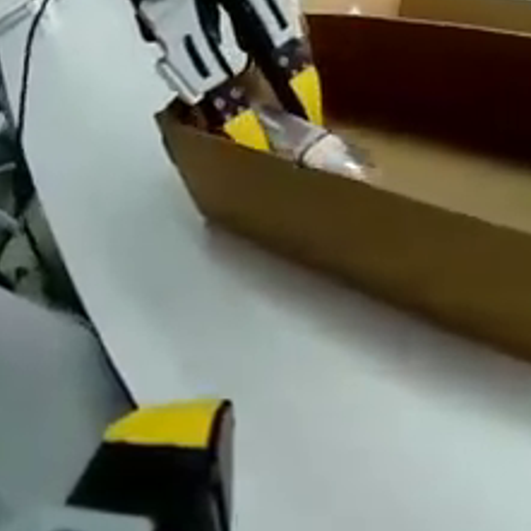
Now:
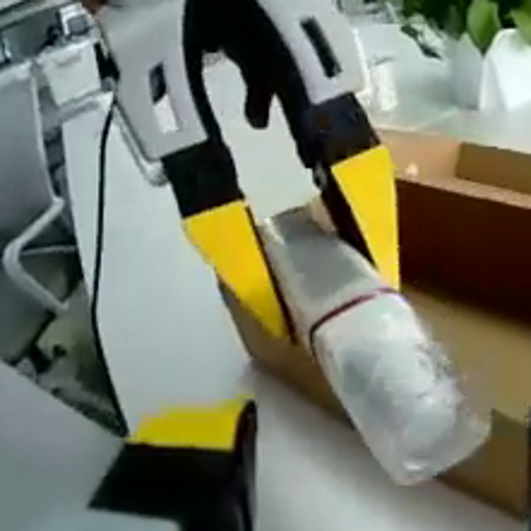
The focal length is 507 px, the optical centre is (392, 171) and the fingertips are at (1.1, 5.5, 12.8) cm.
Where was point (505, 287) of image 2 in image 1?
[462, 117]
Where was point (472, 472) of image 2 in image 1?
[444, 306]
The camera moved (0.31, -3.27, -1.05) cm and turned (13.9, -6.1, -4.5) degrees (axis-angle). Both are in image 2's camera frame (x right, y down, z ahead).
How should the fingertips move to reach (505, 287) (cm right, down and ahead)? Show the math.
Match in image 1: (462, 117)
Lens distortion: too large to triangulate
Depth by eye ≈ 35.8 cm
Right of the camera ≈ 8.3 cm
Down from the camera ≈ 8.5 cm
Offset = (right, down, depth) − fingertips = (8.3, 8.5, 35.8) − (1.1, 5.5, 12.8) = (7.2, 3.0, 23.0) cm
Would closing now pinch that exact spot? no
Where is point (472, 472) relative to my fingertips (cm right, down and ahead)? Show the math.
Match in image 1: (444, 306)
Lens distortion: too large to triangulate
Depth by eye ≈ 22.2 cm
Right of the camera ≈ 4.0 cm
Down from the camera ≈ 15.2 cm
Offset = (right, down, depth) − fingertips = (4.0, 15.2, 22.2) − (1.1, 5.5, 12.8) = (2.9, 9.7, 9.4) cm
Would closing now pinch that exact spot? no
